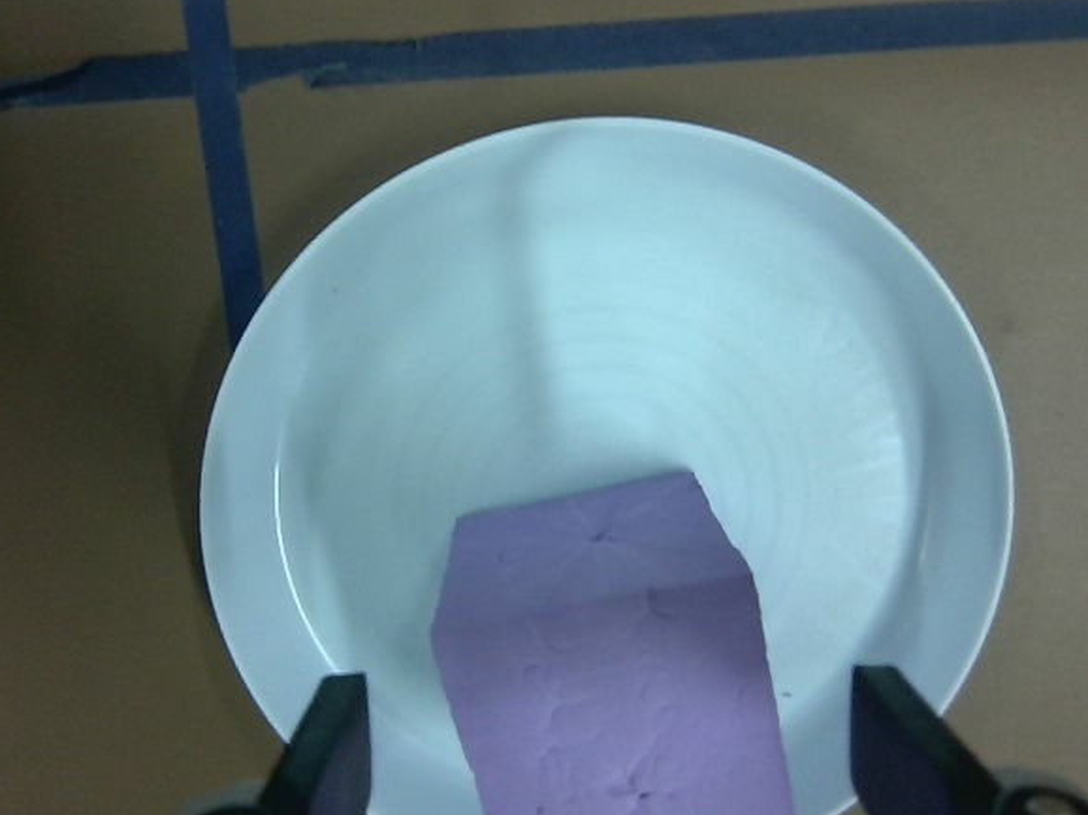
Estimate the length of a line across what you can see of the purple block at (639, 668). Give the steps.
Real size ≈ 6.1 cm
Edges: (449, 702), (764, 647)
Size in pixels = √((764 - 449)² + (702 - 647)²) = 320 px
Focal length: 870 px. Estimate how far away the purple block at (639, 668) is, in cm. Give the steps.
Distance from the camera = focal length × real size / size in pixels = 870 × 6.1 / 320 = 16.6 cm
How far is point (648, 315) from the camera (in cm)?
21.5
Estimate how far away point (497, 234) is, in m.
0.209
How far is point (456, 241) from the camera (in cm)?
20.8
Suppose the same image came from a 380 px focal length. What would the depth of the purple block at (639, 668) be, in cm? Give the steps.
Distance from the camera = focal length × real size / size in pixels = 380 × 6.1 / 320 = 7.2 cm
